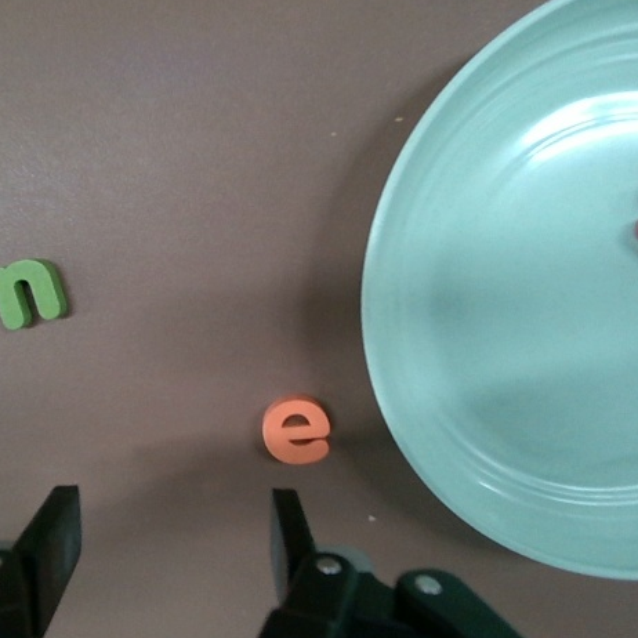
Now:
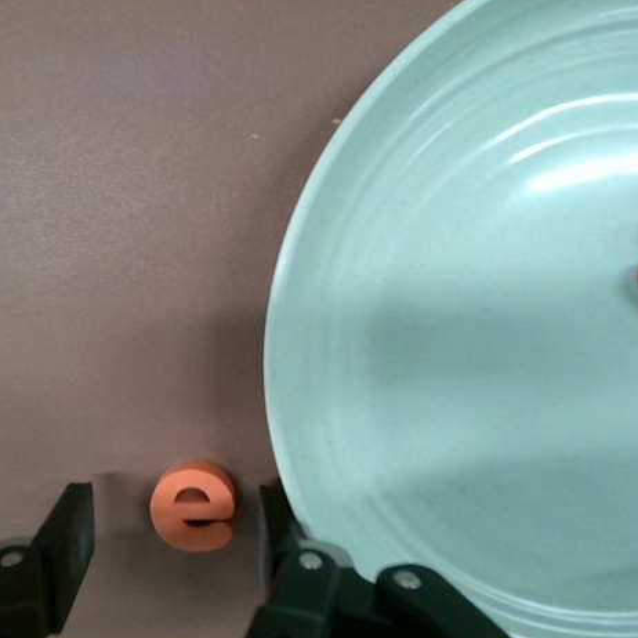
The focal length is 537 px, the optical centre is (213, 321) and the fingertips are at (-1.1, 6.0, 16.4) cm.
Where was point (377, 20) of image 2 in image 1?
[430, 36]
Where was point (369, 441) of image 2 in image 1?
[432, 370]
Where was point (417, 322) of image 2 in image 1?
[467, 275]
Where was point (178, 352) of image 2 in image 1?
[278, 309]
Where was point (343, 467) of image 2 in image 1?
[413, 390]
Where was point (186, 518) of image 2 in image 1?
[291, 438]
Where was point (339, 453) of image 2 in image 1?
[411, 380]
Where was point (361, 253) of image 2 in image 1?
[422, 223]
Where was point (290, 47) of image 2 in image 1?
[360, 62]
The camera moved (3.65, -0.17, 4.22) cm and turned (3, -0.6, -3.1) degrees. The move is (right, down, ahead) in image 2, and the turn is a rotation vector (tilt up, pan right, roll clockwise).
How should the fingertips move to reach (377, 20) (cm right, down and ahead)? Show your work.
Match in image 1: (430, 36)
Lens distortion: small
With the camera's turn undone = (430, 36) rotated by (-3, 0.6, 3.1) degrees = (445, 82)
Disparity in x = 445 - 377 = 68 px
Pixels from centre = 445 - 213 = 232 px
Depth = (focal length * move right - pixels from centre * move ahead) / disparity = (537 * 3.65 - 232 * 4.22) / 68 = (1960.05 - 979.04) / 68 = 981.01 / 68 = 14.4 cm
Right of the camera: about 4.5 cm
Down from the camera: about -8.2 cm
From the fingertips = (right, down, depth) - fingertips = (4.5, -8.2, 14.4) - (-1.1, 6.0, 16.4) = (5.6, -14.2, -2.0) cm
Would closing now pinch that exact spot? no
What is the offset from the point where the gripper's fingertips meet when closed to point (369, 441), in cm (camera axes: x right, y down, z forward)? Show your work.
Match in image 1: (432, 370)
Lens distortion: small
With the camera's turn undone = (432, 370) rotated by (-3, 0.6, 3.1) degrees = (436, 411)
Disparity in x = 436 - 369 = 67 px
Pixels from centre = 436 - 213 = 223 px
Depth = (focal length * move right - pixels from centre * move ahead) / disparity = (537 * 3.65 - 223 * 4.22) / 67 = (1960.05 - 941.06) / 67 = 1018.99 / 67 = 15.2 cm
Right of the camera = (x - centre x) * depth / focal length = (369 - 213) * 15.2 / 537 = 4.4 cm
Down from the camera = (y - centre y) * depth / focal length = (441 - 321) * 15.2 / 537 = 3.4 cm
From the fingertips = (right, down, depth) - fingertips = (4.4, 3.4, 15.2) - (-1.1, 6.0, 16.4) = (5.5, -2.6, -1.2) cm
Would closing now pinch that exact spot? no
